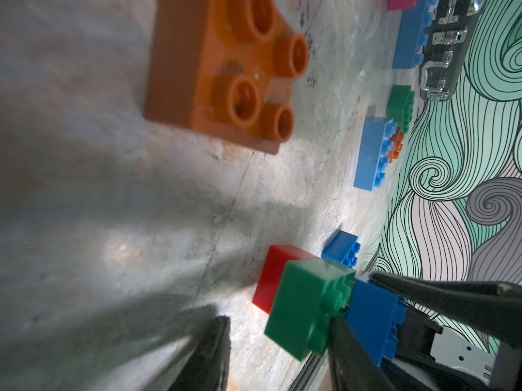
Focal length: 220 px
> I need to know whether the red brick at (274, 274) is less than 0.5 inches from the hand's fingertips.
nope
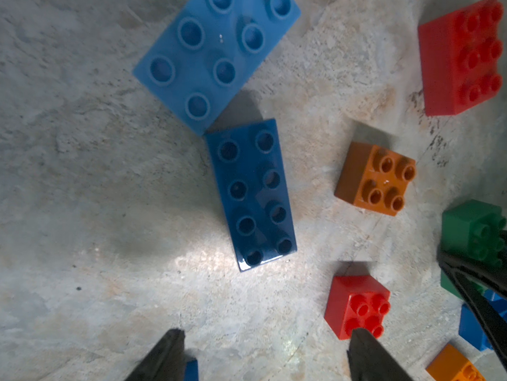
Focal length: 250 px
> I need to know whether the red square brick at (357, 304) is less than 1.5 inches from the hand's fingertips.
nope
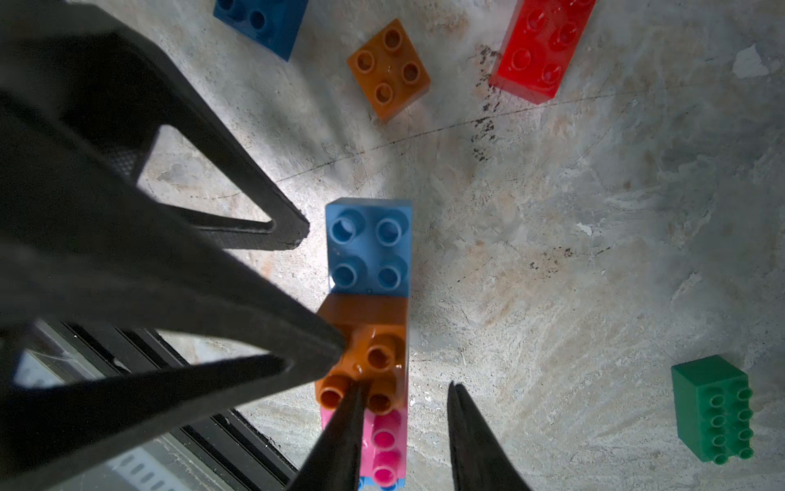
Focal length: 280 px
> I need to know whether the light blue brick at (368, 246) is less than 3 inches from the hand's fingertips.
yep
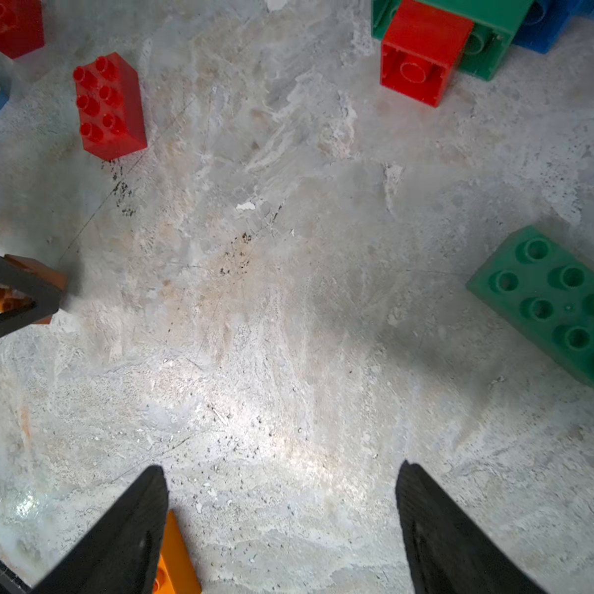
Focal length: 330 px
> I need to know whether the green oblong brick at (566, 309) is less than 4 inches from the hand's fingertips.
nope
